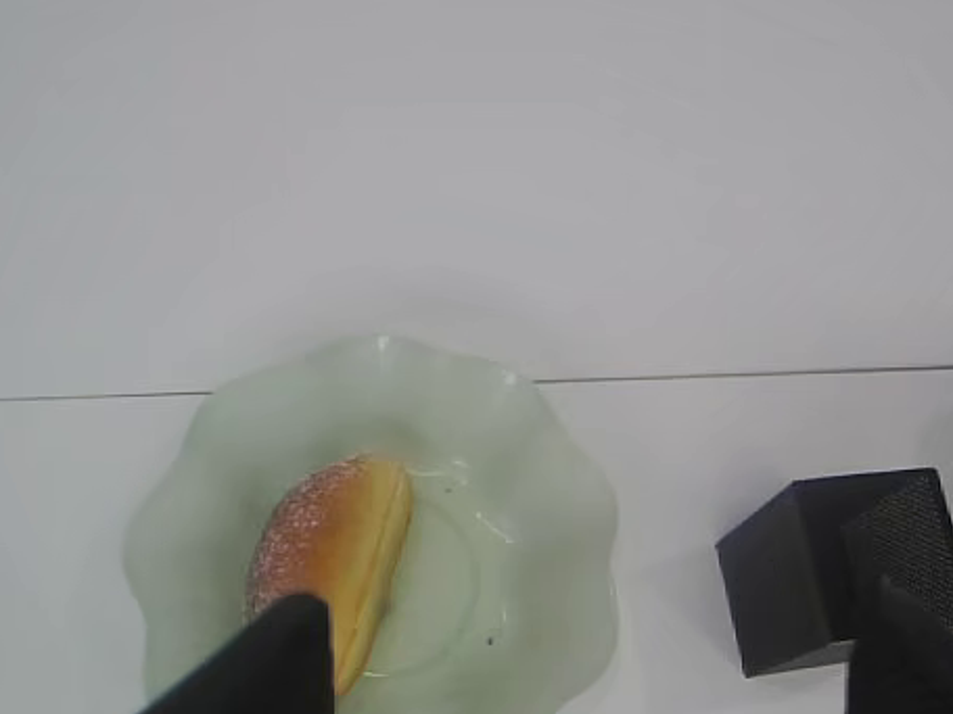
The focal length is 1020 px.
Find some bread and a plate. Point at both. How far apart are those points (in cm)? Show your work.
Bread: pixel (331, 548), depth ≈ 45.3 cm
Plate: pixel (531, 658), depth ≈ 48.6 cm
Offset across the image ≈ 10.4 cm
Depth offset = 48.6 − 45.3 = 3.3 cm
Distance = √(offset across the image² + depth offset²) = √(10.4² + 3.3²) = 10.9 cm
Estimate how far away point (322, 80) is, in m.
0.623
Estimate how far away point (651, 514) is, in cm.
55.6
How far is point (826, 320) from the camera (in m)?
0.630
